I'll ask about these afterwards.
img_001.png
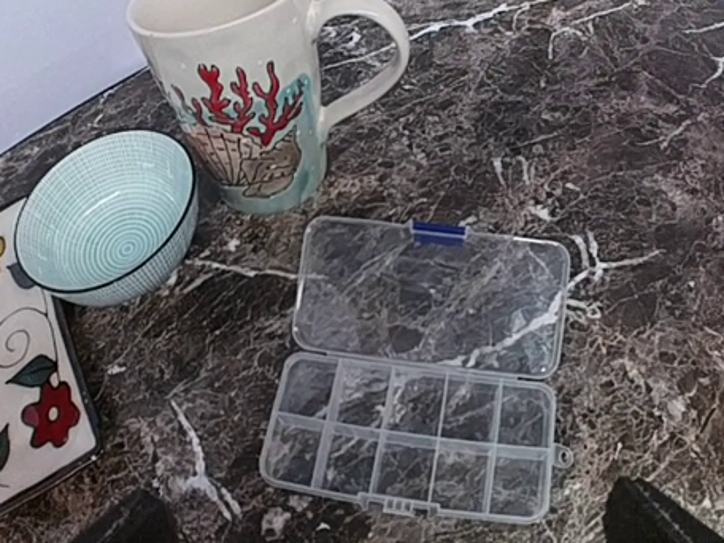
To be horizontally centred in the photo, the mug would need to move right.
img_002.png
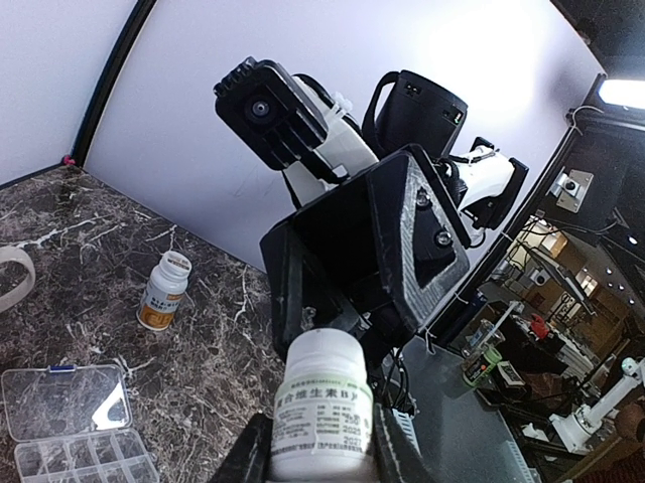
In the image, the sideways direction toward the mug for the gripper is left.
